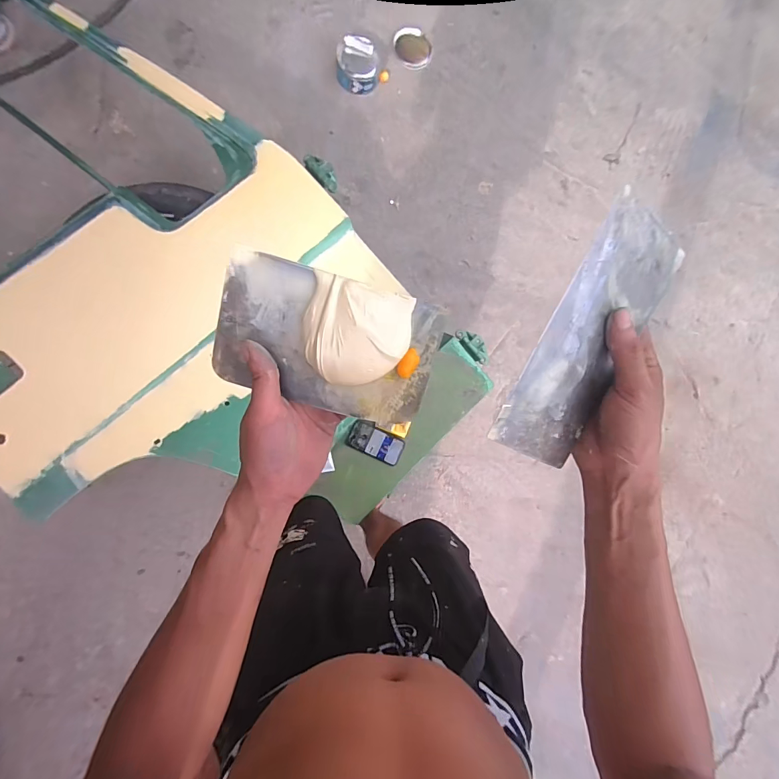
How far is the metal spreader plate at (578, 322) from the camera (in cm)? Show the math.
Edge pixels: (655, 216), (521, 454)
True size across the line of sight ≈ 21.0 cm
Apparent size = √((655 − 521)² + (454 − 216)²) = 273 px
Focal length ≈ 390 px
Distance from the camera = focal length × true size / apparent size = 390 × 21.0 / 273 = 30.0 cm
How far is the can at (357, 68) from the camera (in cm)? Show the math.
Edge pixels: (357, 34), (357, 95)
True size across the line of sight ≈ 21.0 cm
Apparent size = 95 − 34 = 61 px
Distance from the camera = focal length × true size / apparent size = 390 × 21.0 / 61 = 134.3 cm
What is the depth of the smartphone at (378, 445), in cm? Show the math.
Edge pixels: (350, 430), (401, 454)
True size across the line of sight ≈ 15.0 cm
Apparent size = √((401 − 350)² + (454 − 430)²) = 56 px
Distance from the camera = focal length × true size / apparent size = 390 × 15.0 / 56 = 104.5 cm
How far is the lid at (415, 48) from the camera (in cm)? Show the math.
Edge pixels: (412, 27), (412, 69)
True size across the line of sight ≈ 15.6 cm
Apparent size = 69 − 27 = 42 px
Distance from the camera = focal length × true size / apparent size = 390 × 15.6 / 42 = 144.9 cm
